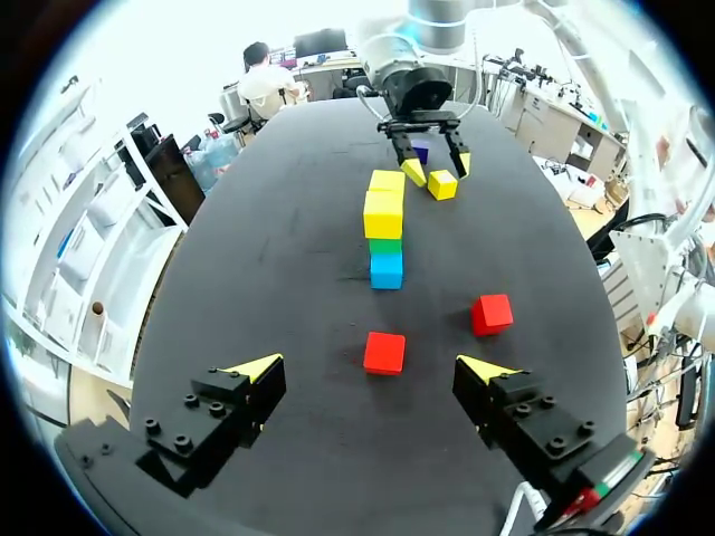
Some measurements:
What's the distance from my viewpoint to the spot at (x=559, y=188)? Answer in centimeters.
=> In this image, the depth of the spot at (x=559, y=188) is roughly 133.8 centimeters.
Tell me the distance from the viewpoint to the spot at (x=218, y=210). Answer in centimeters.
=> The spot at (x=218, y=210) lies at roughly 33.5 centimeters from the camera.
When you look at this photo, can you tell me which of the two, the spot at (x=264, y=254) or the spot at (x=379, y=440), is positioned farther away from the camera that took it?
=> Of the spot at (x=264, y=254) and the spot at (x=379, y=440), the one farther from the camera is the spot at (x=264, y=254).
